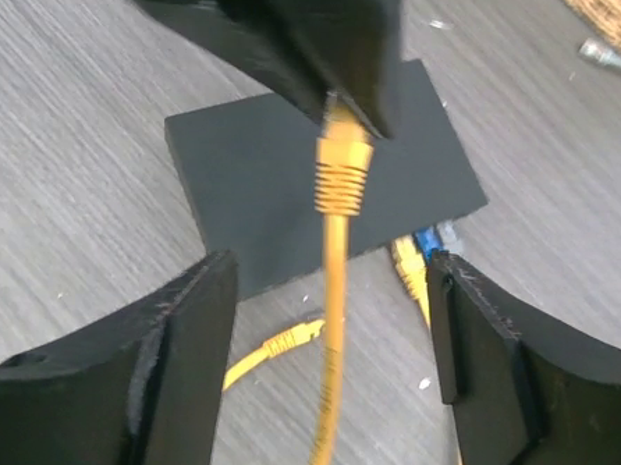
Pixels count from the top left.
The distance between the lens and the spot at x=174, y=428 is 101 millimetres.
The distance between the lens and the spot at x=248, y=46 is 124 millimetres.
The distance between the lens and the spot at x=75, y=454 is 66 millimetres.
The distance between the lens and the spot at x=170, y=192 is 294 millimetres.
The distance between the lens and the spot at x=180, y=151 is 275 millimetres.
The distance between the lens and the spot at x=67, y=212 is 279 millimetres.
